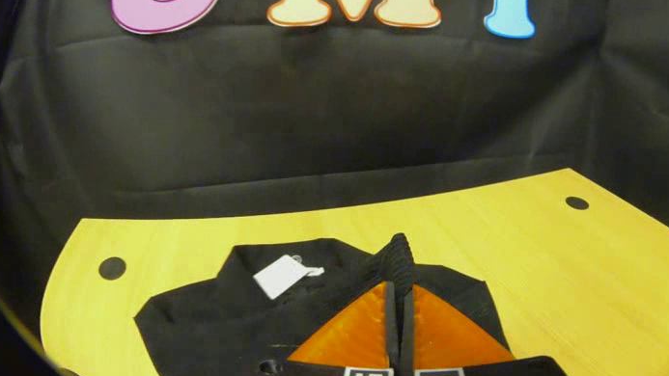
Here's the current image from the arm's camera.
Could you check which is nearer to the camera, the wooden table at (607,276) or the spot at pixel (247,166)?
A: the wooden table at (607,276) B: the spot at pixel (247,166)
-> A
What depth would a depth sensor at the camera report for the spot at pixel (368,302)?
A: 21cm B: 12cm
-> B
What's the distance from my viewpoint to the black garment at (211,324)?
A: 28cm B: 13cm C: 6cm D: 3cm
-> A
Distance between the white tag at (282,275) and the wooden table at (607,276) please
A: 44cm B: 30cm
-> A
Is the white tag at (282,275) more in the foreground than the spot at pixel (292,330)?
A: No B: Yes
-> A
